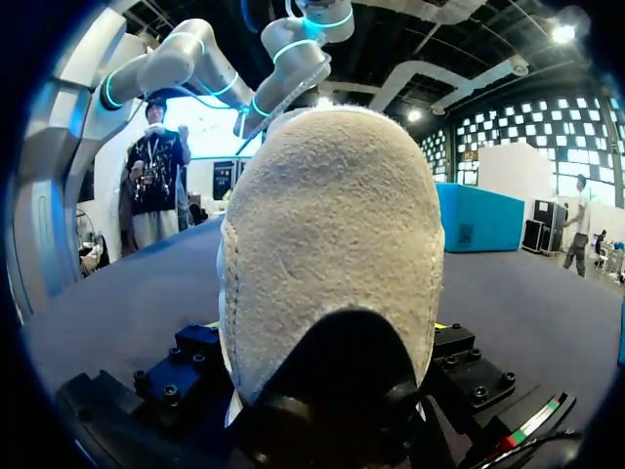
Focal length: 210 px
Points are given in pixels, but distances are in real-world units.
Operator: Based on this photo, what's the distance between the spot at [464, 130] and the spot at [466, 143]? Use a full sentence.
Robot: The straight-line distance between the spot at [464, 130] and the spot at [466, 143] is 0.441 metres.
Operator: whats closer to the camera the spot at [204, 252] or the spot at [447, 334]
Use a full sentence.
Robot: Of the spot at [204, 252] and the spot at [447, 334], the shallower in depth is the spot at [447, 334].
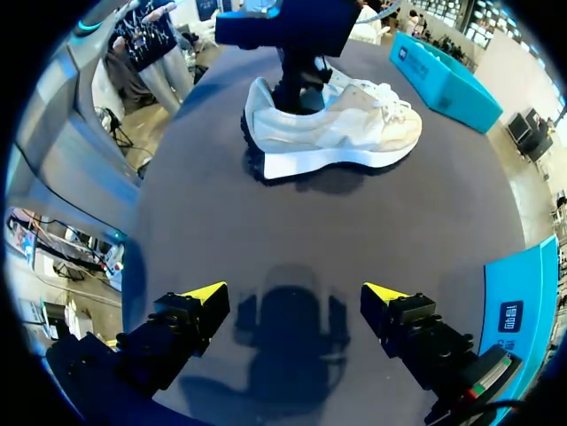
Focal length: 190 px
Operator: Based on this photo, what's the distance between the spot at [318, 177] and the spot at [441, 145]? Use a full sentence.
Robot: The straight-line distance between the spot at [318, 177] and the spot at [441, 145] is 0.306 metres.
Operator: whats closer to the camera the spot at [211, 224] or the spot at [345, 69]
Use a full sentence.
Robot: Of the spot at [211, 224] and the spot at [345, 69], the shallower in depth is the spot at [211, 224].
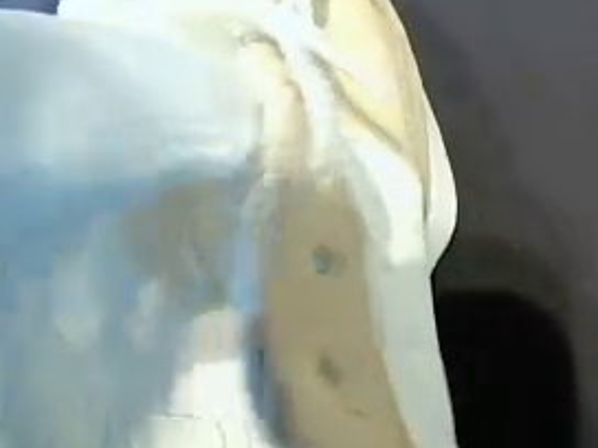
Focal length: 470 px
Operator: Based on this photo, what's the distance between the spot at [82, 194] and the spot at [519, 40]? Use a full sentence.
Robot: The straight-line distance between the spot at [82, 194] and the spot at [519, 40] is 0.194 metres.
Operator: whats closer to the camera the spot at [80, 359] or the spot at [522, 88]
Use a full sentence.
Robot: Of the spot at [80, 359] and the spot at [522, 88], the shallower in depth is the spot at [522, 88].
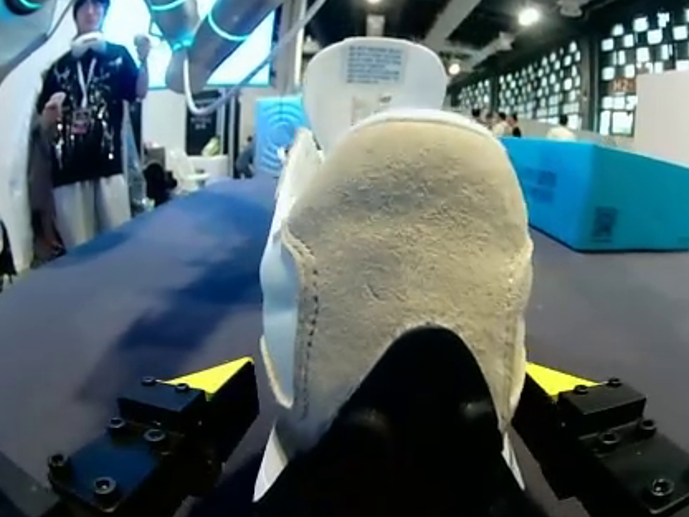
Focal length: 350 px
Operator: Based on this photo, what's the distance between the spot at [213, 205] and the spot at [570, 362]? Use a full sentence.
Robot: The straight-line distance between the spot at [213, 205] and the spot at [570, 362] is 0.572 metres.
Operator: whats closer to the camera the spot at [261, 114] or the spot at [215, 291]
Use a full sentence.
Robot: Of the spot at [261, 114] and the spot at [215, 291], the shallower in depth is the spot at [215, 291].
